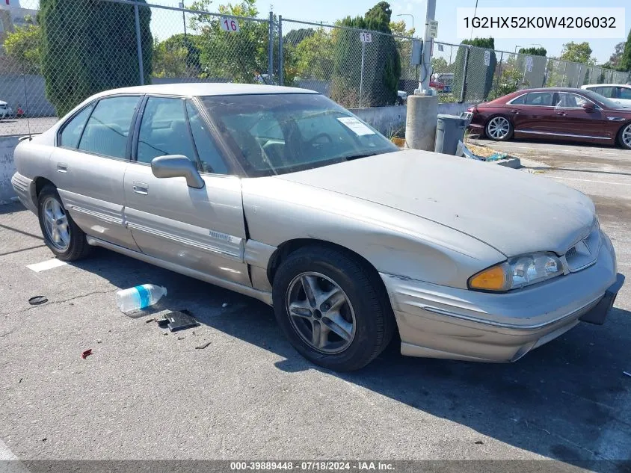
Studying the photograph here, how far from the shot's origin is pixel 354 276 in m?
2.85

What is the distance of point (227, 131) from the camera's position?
355 centimetres

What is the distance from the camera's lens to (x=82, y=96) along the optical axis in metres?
9.12

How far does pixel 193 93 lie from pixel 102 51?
6.12m

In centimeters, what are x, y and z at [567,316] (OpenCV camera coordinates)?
(125, 39, 269)

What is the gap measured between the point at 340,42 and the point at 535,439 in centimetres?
1222

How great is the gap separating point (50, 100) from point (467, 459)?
8984 mm

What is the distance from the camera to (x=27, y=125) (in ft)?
25.9

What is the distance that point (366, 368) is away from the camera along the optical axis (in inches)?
126

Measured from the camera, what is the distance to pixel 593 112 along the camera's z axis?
42.6 ft

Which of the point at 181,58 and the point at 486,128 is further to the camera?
the point at 486,128

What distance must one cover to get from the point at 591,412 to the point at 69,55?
910 centimetres

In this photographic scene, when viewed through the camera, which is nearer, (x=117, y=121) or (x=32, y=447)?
(x=32, y=447)

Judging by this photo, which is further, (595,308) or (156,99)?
(156,99)

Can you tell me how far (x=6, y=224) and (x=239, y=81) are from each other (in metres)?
5.76

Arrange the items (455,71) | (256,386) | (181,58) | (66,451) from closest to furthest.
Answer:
(66,451) < (256,386) < (181,58) < (455,71)

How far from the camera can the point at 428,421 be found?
8.96 ft

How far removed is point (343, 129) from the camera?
13.6 ft

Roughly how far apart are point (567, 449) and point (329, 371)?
1.28 meters

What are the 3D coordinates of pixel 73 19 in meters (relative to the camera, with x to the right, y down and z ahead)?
(-3.87, -3.47, 8.74)

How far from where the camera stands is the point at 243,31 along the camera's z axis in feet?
34.6

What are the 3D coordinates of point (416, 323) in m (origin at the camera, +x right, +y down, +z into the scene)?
(0.50, 0.44, 2.73)

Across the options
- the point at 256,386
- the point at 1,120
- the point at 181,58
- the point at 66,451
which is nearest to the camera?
the point at 66,451
